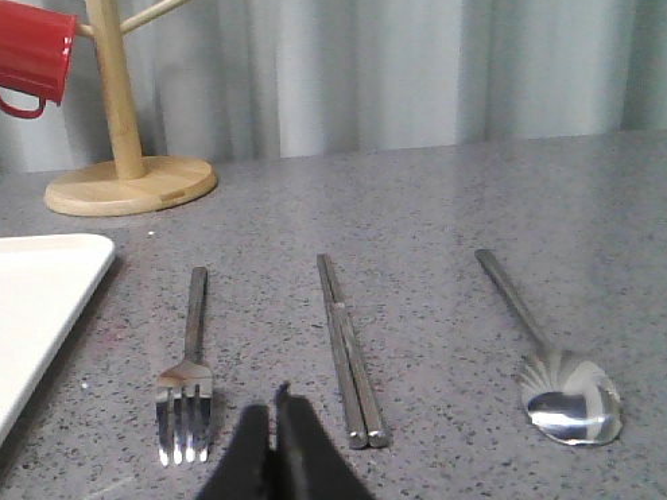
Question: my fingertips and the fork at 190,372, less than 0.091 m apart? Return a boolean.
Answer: False

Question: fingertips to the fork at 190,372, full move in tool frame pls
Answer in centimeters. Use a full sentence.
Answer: The hand-frame displacement from the fingertips to the fork at 190,372 is 3.7 cm left, 7.3 cm down and 15.7 cm forward.

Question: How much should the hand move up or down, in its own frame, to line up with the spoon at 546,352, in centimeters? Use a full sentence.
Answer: In the tool frame, the vertical correction needed to align with the spoon at 546,352 is 7.3 cm down.

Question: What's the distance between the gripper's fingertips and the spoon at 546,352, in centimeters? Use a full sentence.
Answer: Distance from the claw tips to the spoon at 546,352 is estimated at 22.9 cm.

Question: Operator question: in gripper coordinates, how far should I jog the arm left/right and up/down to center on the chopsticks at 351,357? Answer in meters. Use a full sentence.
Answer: The in-plane displacement from the gripper axis to the chopsticks at 351,357 amounts to 0.036 m right and 0.078 m down.

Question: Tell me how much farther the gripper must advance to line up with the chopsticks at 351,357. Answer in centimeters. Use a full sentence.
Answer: The gripper's remaining advance to be level with the chopsticks at 351,357 is 18.1 cm.

